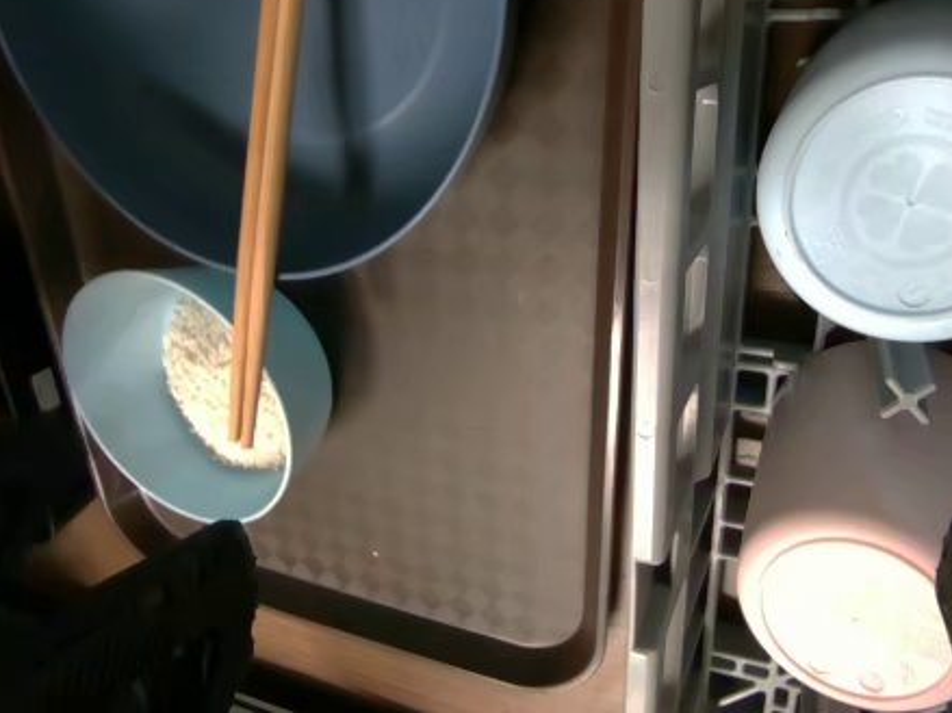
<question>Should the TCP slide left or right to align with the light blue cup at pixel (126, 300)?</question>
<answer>left</answer>
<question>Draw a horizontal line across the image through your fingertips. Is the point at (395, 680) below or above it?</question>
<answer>below</answer>
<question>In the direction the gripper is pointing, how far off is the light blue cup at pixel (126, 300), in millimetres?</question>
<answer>202</answer>
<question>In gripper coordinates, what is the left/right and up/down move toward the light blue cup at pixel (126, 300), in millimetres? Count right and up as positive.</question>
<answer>-196, -46</answer>
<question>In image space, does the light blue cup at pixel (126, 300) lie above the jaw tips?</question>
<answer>yes</answer>
